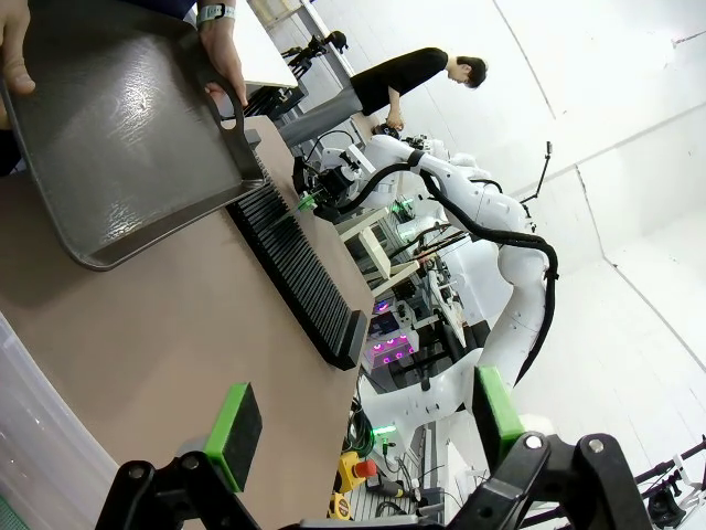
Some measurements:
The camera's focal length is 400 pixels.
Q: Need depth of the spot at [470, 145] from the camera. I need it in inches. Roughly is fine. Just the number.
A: 158
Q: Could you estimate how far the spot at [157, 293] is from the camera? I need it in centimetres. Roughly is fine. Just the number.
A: 43
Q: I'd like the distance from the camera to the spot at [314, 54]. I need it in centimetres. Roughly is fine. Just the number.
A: 194
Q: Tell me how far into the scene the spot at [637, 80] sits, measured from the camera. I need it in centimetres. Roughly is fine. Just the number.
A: 332
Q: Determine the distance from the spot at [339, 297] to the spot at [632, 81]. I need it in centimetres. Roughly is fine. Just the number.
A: 459
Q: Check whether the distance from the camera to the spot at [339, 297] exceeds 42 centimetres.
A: Yep.
